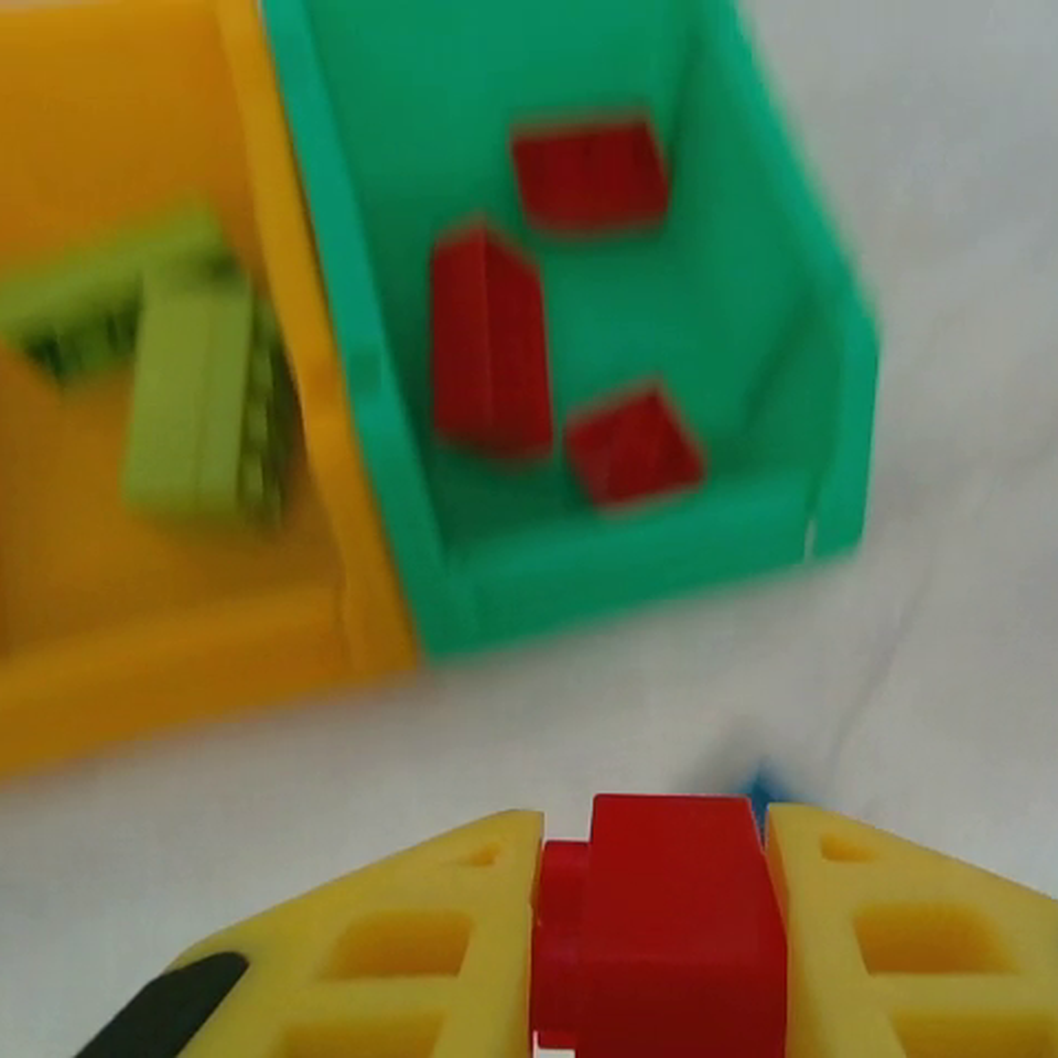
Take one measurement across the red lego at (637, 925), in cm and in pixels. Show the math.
Physical span ≈ 1.9 cm
Endpoints: (538, 925), (783, 925)
Apparent span = 783 − 538 = 245 px
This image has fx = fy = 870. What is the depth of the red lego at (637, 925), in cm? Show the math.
Depth = focal length × physical span / apparent span = 870 × 1.9 / 245 = 6.7 cm
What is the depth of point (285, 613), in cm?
20.4
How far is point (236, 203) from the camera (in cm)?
26.1
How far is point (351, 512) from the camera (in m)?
0.190
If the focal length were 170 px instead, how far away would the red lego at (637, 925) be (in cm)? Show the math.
Depth = focal length × physical span / apparent span = 170 × 1.9 / 245 = 1.3 cm
